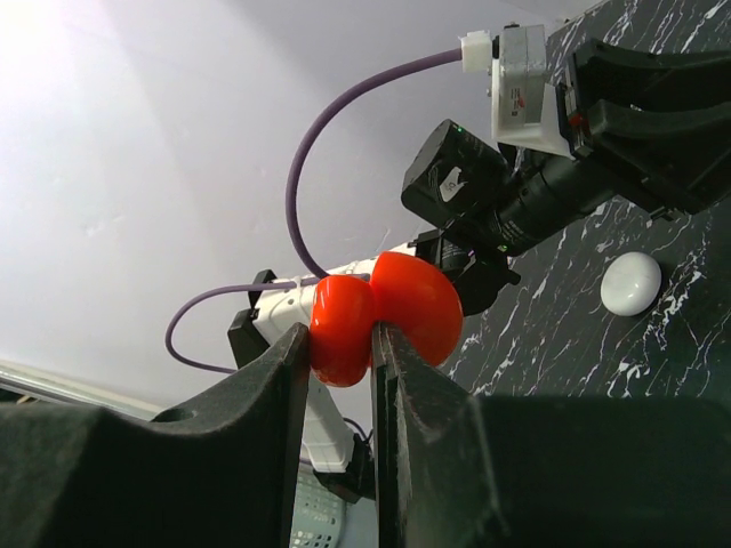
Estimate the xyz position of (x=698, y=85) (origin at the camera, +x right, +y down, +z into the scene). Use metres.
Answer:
(0.196, -0.114, 0.262)

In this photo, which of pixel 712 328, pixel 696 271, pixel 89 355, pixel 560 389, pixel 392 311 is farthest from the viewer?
pixel 89 355

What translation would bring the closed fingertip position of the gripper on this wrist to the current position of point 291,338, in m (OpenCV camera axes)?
(-0.012, -0.001, -0.028)

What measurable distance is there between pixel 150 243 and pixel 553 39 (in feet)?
2.758

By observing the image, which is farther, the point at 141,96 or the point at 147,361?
the point at 147,361

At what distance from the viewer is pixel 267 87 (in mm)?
826

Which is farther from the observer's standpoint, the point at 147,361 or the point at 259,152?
the point at 147,361

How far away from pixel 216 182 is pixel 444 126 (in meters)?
0.663

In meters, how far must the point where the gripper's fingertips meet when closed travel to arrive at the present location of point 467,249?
0.232

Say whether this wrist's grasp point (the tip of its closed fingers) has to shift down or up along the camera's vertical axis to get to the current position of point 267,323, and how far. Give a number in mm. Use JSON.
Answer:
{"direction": "down", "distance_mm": 28}

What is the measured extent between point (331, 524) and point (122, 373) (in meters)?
0.581

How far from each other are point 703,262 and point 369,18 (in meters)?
0.705

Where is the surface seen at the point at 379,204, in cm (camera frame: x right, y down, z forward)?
(2.7, -14.4, 88.5)

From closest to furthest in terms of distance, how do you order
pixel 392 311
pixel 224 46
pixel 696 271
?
1. pixel 392 311
2. pixel 696 271
3. pixel 224 46

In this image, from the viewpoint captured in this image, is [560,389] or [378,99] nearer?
[560,389]

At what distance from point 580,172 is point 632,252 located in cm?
10.0

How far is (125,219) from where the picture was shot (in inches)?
35.51

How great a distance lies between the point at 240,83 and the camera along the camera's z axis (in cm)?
82.5

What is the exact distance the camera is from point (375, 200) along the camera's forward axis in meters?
0.883

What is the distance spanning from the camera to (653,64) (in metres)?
0.264

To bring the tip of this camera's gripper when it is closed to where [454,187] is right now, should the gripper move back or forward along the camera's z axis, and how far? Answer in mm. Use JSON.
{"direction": "forward", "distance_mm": 174}

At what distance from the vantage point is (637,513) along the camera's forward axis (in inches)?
1.16

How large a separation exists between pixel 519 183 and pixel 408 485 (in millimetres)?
296

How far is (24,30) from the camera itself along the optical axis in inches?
31.79

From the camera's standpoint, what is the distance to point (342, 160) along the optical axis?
0.861 metres

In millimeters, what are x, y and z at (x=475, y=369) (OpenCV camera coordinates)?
(146, 122, 601)

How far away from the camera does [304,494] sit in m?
1.006
